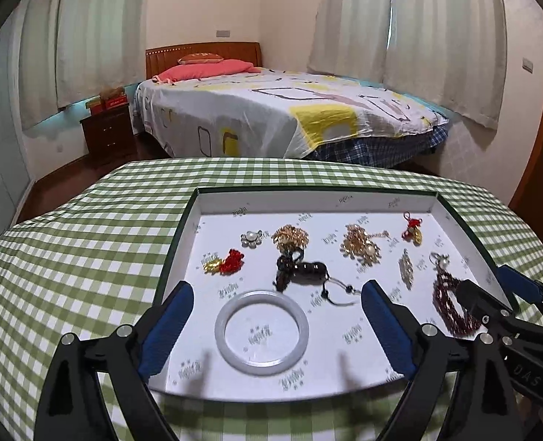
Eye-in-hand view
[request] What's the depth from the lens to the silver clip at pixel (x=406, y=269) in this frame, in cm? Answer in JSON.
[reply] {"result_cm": 20.1}
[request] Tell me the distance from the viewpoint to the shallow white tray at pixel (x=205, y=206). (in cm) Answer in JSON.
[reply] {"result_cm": 25.9}
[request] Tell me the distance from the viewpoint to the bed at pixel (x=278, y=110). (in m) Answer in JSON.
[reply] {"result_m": 0.436}
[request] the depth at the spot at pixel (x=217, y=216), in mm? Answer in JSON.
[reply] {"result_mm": 261}
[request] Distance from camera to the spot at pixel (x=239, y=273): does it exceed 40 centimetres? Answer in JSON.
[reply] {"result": false}
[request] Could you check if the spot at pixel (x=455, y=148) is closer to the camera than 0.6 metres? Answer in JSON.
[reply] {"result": false}
